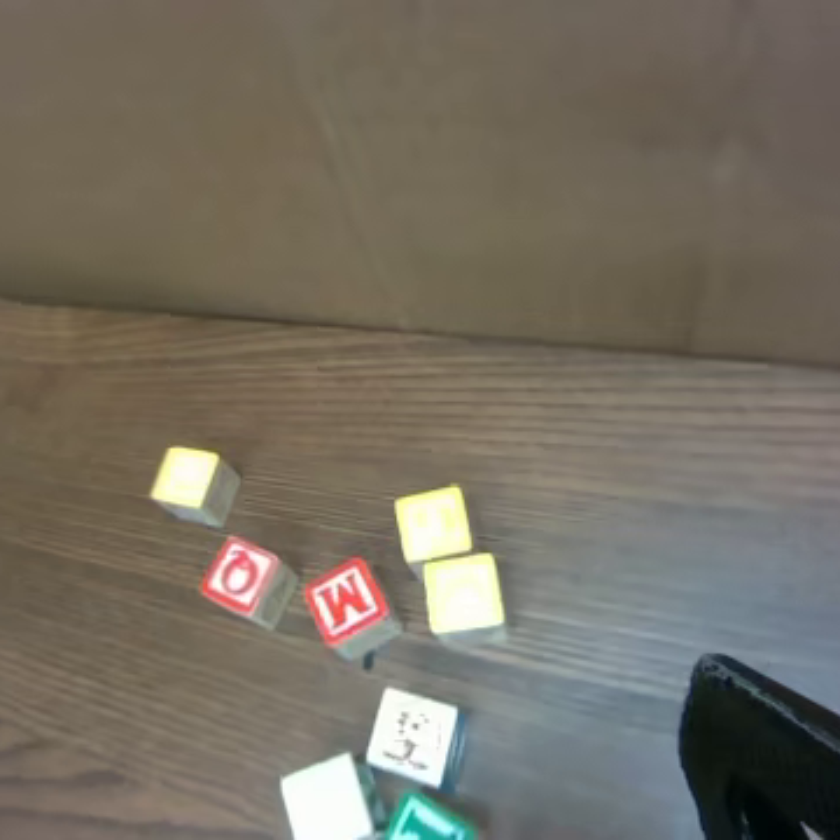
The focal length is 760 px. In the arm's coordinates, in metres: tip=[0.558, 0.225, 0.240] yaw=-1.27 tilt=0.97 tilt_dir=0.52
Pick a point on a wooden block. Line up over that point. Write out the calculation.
Wooden block: pixel (332, 803)
Where the gripper would land: (501, 791)
Error right in the image ≈ -0.061 m
Error up in the image ≈ -0.005 m
Image right, in the arm's axes = (cos(yaw), sin(yaw)) = (cos(-1.27), sin(-1.27)) = (0.296, -0.955)
Image up, in the arm's axes = (-sin(yaw), cos(yaw)) = (0.955, 0.296)
Move = error right × image right + error up × image up = -0.061 × (0.296, -0.955) + (-0.005) × (0.955, 0.296) = (-0.023, 0.057) m
New position = tip + move = (0.558, 0.225) + (-0.023, 0.057) = (0.535, 0.282) m
Distance to move = √((-0.023)² + 0.057²) = 0.061 m
Lined up before moving (within 0.02 m)? 0.061 ≥ 0.02, so no
